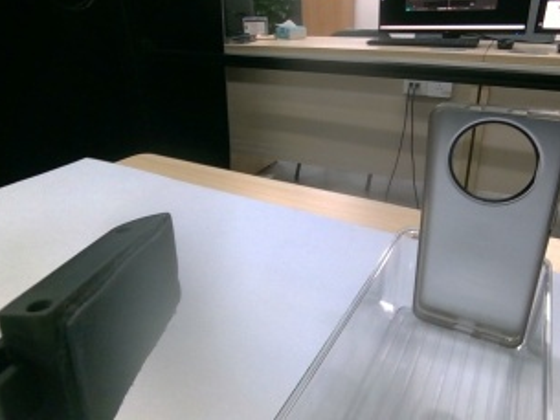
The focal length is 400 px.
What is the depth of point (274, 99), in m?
1.712
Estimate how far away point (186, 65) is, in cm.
138.8
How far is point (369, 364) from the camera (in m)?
0.266
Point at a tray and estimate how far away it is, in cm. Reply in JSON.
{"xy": [399, 369], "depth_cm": 26.6}
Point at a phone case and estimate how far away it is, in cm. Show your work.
Position in the image: (483, 235)
Edge pixels: (422, 219), (549, 230)
Size in the image = sqrt((549 - 422)**2 + (230 - 219)**2) = 127 px
True size ~ 7.7 cm
Distance from the camera = focal length * true size / size in the image = 400 * 7.7 / 127 = 24.3 cm
